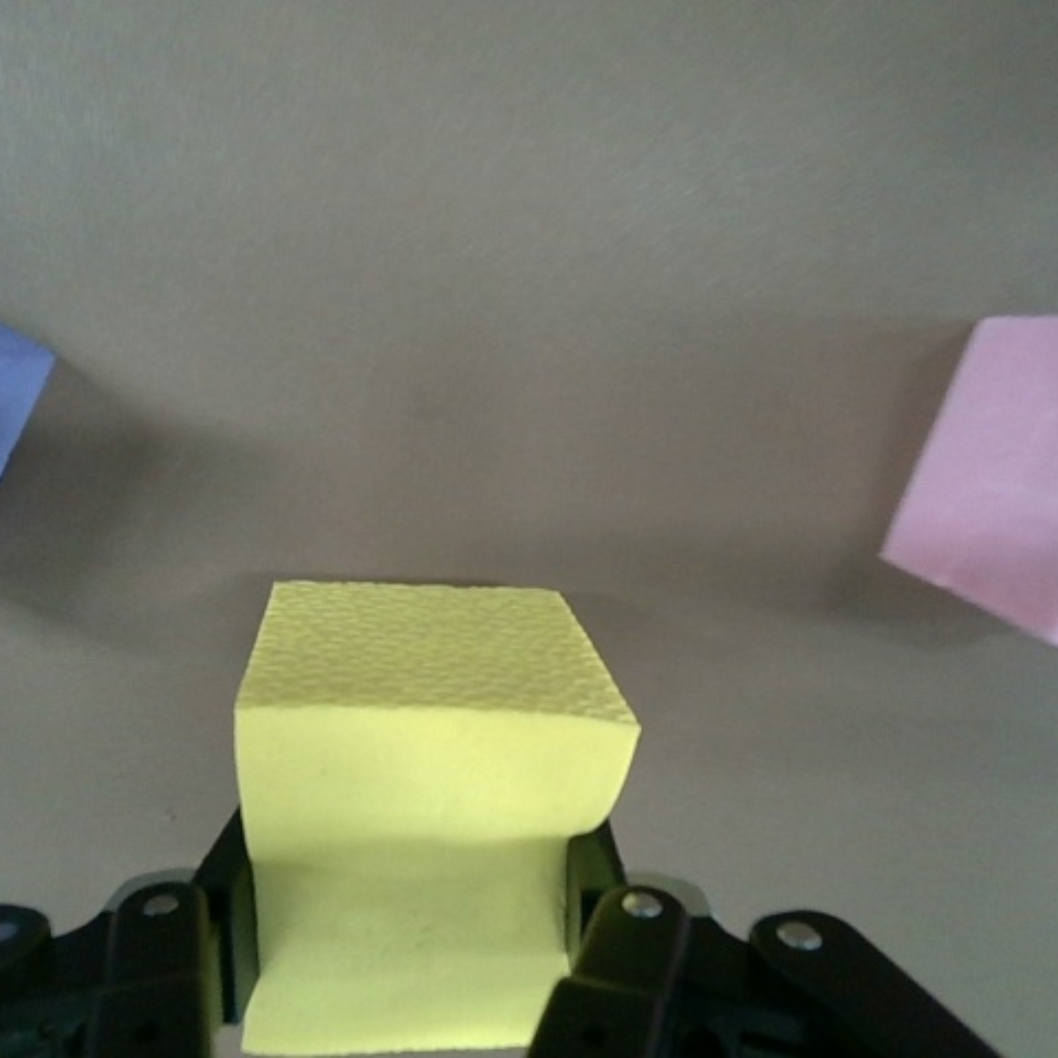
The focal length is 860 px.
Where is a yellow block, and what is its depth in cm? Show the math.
Pixel: (433, 732)
Endpoints: (243, 818), (602, 818)
Span in the image = 602 - 243 = 359 px
Physical span ≈ 5.4 cm
Depth = focal length × physical span / span in the image = 860 × 5.4 / 359 = 12.9 cm
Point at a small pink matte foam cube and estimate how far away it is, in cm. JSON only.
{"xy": [1034, 512], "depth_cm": 17.0}
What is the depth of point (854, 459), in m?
0.207
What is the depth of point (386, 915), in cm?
12.8
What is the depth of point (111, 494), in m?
0.195
